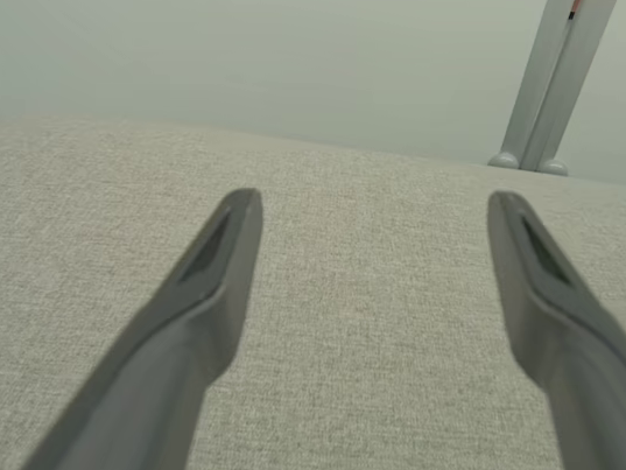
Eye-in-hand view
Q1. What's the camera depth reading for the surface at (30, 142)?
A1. 0.380 meters.

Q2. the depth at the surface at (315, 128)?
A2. 0.729 meters.

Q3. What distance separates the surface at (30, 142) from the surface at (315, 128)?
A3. 0.404 meters.

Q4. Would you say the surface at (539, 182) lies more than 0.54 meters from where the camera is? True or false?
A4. False.

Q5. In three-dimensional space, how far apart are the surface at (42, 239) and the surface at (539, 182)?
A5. 0.327 meters.

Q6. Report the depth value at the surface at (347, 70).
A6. 0.679 meters.

